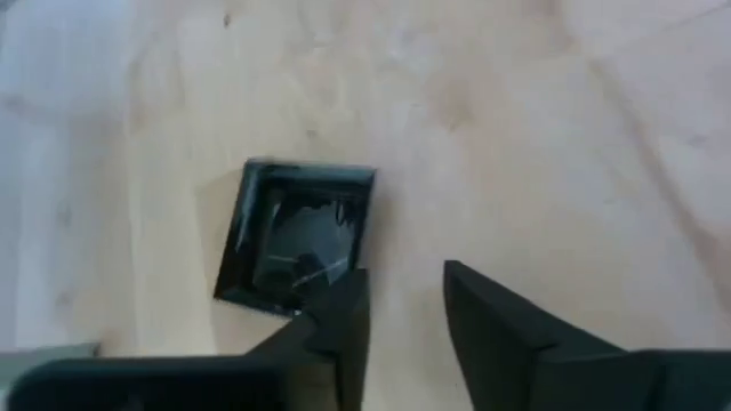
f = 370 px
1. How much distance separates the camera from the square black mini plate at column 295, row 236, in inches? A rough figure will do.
Maybe 6 in.
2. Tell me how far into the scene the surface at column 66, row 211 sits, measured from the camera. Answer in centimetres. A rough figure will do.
The depth is 22 cm.
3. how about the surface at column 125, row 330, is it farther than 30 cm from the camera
no
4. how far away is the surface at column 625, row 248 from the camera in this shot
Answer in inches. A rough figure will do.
About 5 in.
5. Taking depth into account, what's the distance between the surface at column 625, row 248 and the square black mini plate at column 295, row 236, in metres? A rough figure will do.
Around 0.12 m.
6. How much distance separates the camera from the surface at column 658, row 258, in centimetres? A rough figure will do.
Its depth is about 12 cm.
